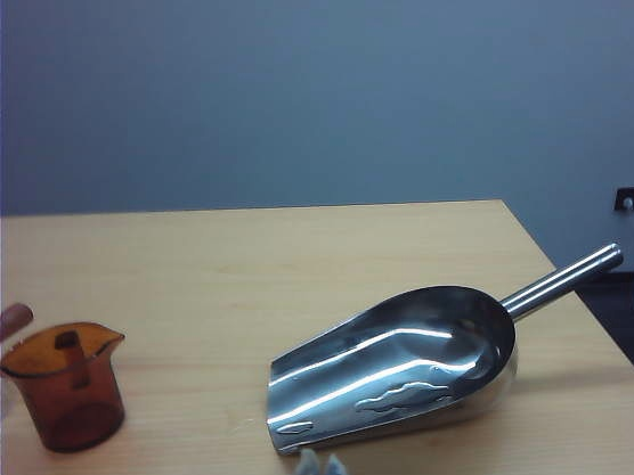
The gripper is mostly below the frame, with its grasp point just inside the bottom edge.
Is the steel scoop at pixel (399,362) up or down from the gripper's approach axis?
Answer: down
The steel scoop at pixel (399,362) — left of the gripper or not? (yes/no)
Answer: No.
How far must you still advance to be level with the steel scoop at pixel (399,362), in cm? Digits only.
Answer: 20.9
